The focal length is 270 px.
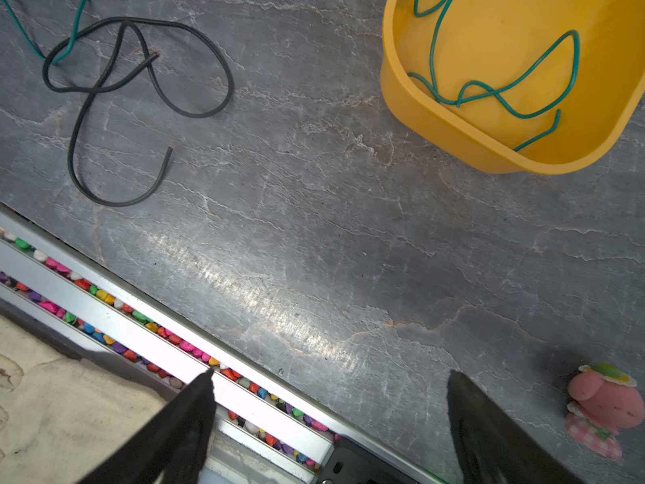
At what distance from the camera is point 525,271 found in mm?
230

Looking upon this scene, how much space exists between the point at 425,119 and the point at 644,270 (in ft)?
0.790

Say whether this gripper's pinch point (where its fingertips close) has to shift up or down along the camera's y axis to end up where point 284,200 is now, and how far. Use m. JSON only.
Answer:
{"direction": "up", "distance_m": 0.080}

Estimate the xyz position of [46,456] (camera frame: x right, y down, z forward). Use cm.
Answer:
(-22.0, 16.0, 22.9)

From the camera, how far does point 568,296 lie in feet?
0.757

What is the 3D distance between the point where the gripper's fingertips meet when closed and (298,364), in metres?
0.149

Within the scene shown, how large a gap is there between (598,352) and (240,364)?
1.024 feet

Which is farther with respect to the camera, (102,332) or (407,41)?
(102,332)

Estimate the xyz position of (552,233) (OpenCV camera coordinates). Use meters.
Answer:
(0.199, -0.007, 0.228)

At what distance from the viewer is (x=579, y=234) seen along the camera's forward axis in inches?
8.98

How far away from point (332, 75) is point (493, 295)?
222mm

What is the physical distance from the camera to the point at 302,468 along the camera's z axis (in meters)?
0.243

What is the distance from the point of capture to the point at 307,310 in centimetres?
23.3

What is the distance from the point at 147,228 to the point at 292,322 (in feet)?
0.466

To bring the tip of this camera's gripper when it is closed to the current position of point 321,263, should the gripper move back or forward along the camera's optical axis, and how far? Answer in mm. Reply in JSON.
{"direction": "forward", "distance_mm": 135}

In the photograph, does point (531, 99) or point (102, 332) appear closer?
point (531, 99)

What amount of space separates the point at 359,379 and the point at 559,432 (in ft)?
0.595

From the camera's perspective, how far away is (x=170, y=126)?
226 millimetres

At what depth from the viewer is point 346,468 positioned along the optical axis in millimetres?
231

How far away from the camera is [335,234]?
22.9 cm

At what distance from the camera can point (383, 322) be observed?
233 millimetres

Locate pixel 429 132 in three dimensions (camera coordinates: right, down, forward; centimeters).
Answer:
(7.9, -7.6, 19.5)

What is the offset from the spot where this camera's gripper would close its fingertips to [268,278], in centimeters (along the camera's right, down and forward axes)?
(-4.7, -1.9, 13.6)

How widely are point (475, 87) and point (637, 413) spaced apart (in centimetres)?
26.1
